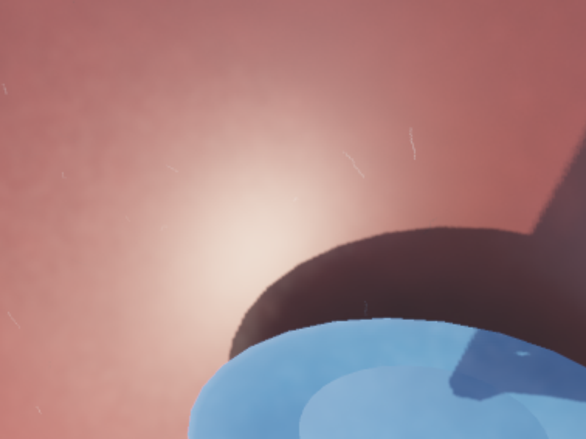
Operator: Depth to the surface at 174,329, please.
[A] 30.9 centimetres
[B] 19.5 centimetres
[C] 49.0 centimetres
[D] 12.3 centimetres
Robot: B
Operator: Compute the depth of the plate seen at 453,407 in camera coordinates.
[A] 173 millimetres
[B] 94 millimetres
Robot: A
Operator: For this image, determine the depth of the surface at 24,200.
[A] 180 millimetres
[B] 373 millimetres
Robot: A
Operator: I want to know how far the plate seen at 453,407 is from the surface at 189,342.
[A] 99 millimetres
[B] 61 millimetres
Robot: A
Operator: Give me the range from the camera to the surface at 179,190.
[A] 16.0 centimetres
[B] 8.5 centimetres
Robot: A
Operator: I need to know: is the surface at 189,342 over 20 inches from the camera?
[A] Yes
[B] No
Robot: B
